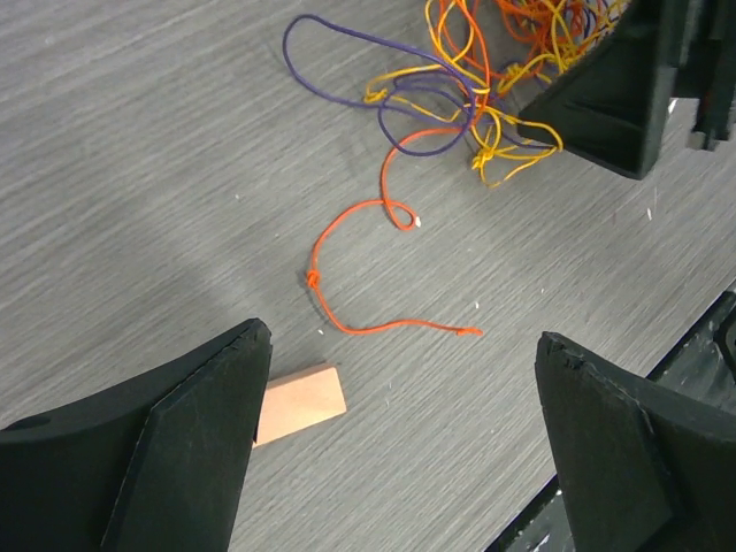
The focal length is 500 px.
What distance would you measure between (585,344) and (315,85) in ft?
0.77

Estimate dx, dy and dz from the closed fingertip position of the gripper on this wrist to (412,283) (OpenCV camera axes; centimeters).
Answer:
(1.5, -1.5, 12.9)

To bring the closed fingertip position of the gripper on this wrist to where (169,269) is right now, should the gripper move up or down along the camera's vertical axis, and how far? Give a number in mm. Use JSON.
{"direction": "up", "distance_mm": 22}

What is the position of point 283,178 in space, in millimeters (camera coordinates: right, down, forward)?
(-42, -48, 253)

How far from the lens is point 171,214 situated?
9.29 inches

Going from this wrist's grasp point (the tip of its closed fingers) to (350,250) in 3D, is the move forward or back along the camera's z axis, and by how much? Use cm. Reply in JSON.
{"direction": "forward", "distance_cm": 11.6}

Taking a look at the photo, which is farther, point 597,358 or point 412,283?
point 412,283

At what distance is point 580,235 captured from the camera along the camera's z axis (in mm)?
319

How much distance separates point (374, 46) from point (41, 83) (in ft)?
0.51

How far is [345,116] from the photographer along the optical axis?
0.26 meters

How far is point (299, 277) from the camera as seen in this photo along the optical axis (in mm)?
256

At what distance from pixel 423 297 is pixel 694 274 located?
0.760 feet

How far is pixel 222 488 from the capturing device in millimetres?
114

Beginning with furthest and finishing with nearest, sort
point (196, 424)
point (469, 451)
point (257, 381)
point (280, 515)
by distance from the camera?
point (469, 451) → point (280, 515) → point (257, 381) → point (196, 424)

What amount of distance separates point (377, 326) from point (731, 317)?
11.70 inches

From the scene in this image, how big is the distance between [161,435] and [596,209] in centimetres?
31.2

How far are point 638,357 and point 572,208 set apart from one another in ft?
0.40

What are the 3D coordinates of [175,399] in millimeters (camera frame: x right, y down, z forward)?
(-34, 22, 92)

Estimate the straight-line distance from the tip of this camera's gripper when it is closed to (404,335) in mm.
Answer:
129

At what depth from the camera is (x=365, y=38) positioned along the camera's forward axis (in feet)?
0.87

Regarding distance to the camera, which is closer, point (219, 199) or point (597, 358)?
point (597, 358)

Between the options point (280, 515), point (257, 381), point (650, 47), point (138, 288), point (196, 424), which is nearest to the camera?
point (196, 424)

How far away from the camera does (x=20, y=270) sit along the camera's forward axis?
21.7 cm

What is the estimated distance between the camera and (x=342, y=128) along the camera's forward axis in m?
0.26

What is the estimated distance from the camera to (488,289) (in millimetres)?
295

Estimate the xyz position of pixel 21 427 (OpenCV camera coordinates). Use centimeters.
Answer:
(-5.0, 2.2, 7.5)

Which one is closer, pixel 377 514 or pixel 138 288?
pixel 138 288
